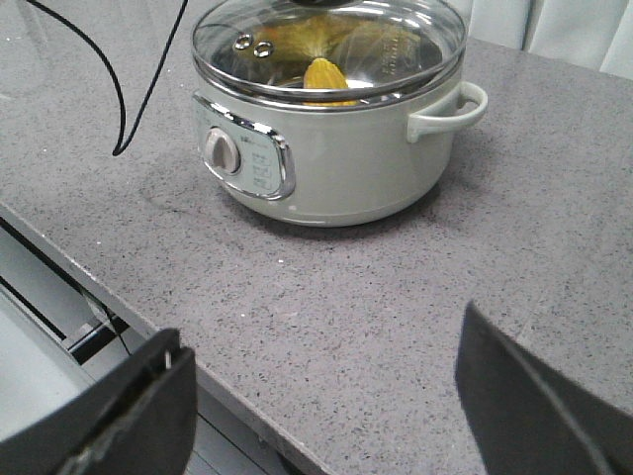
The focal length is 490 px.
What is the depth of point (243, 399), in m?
0.336
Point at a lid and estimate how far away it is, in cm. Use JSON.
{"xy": [339, 54], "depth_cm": 53.5}
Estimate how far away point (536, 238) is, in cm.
44.0
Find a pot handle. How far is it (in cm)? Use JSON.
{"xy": [420, 124], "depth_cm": 36.6}
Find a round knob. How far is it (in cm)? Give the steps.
Position in the image: (221, 148)
Endpoints: (206, 144), (238, 155)
Span in the image = sqrt((238 - 206)**2 + (155 - 144)**2) = 34 px
Real span ~ 2.8 cm
Distance from the camera = focal length * real span / span in the image = 490 * 2.8 / 34 = 40.4 cm
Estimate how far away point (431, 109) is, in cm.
37.5
